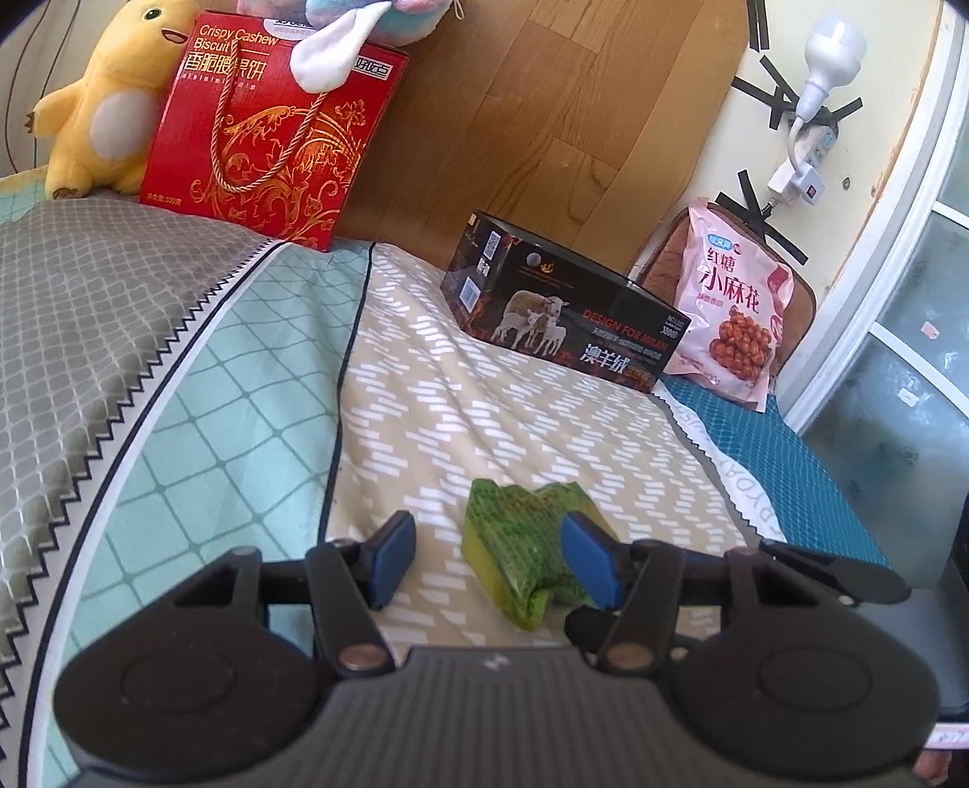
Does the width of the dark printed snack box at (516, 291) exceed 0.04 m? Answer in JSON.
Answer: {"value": true}
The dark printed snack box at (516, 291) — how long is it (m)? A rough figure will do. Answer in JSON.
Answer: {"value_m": 0.22}
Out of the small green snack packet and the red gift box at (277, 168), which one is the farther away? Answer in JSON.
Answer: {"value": "red gift box"}
